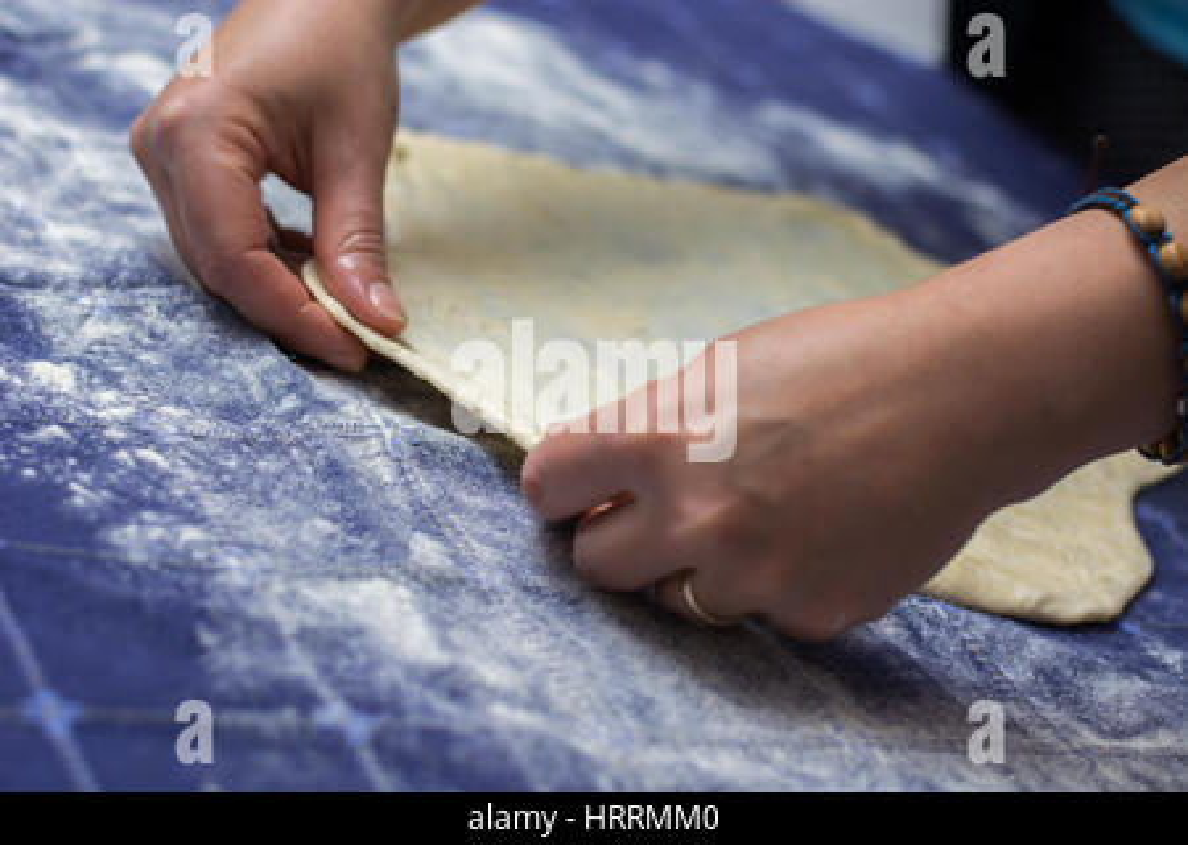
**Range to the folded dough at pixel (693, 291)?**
535 millimetres.

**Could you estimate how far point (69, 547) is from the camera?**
343 millimetres.

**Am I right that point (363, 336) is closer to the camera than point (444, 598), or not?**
No.

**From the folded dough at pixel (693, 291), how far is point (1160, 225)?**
204 millimetres.

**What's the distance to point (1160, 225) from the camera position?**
351 millimetres.

